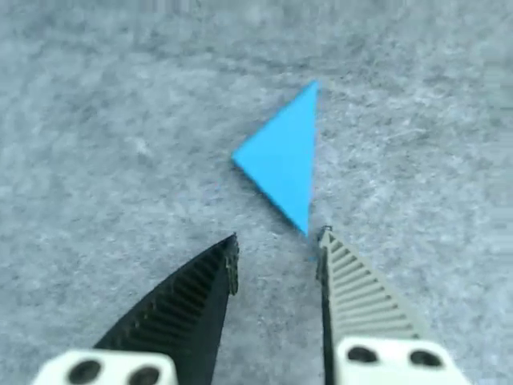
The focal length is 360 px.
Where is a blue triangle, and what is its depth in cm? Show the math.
Location: (282, 156)
Edges: (234, 152), (313, 158)
Size in pixels = sqrt((313 - 234)**2 + (158 - 152)**2) = 79 px
Real size ~ 2.5 cm
Distance from the camera = focal length * real size / size in pixels = 360 * 2.5 / 79 = 11.4 cm
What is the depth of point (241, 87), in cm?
10.9
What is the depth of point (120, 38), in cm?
10.7
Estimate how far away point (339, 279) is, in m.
0.098
